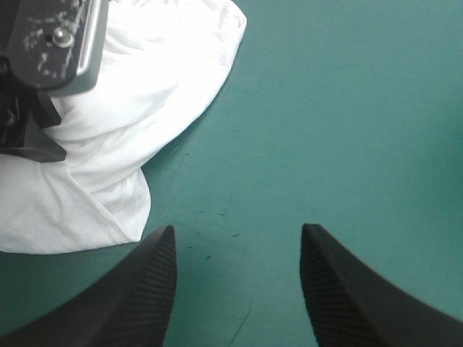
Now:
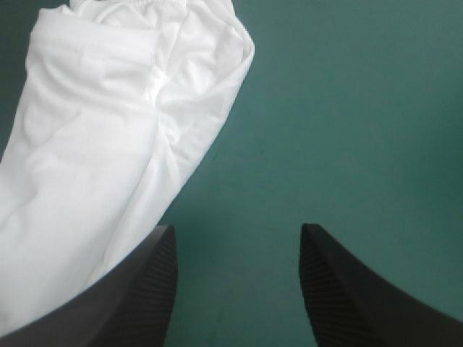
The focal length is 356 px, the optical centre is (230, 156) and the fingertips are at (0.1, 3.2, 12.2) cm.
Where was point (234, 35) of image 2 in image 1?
[230, 11]
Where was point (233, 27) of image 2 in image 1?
[230, 6]
